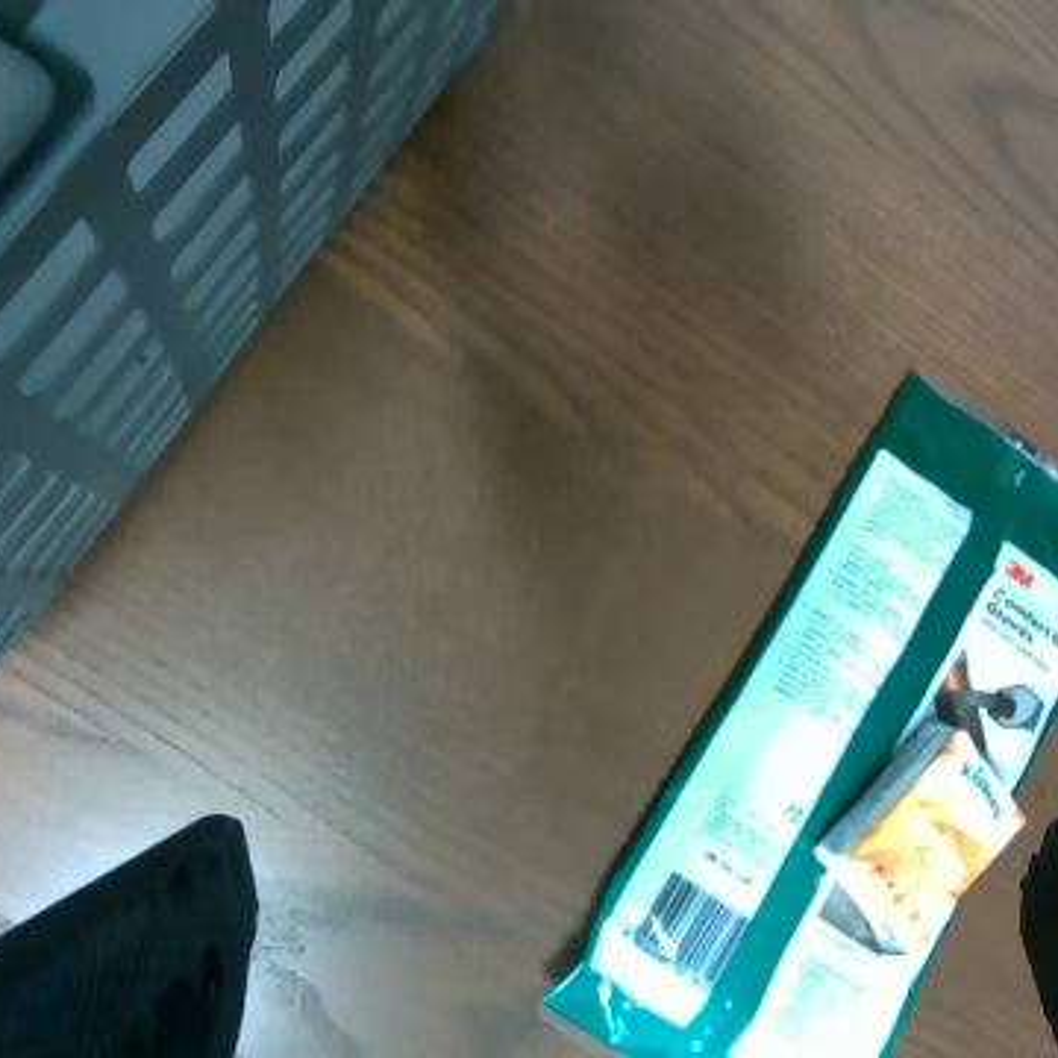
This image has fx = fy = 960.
**Going by the picture, should the package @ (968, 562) be shifted left or right to make it more off-centre?
a: left b: right**
b

**After a top-bottom mirror of this image, would the barcode sit in the left or right half?
a: left b: right**
b

**Is it false that the barcode sits left of the photo's centre?
a: yes b: no**
a

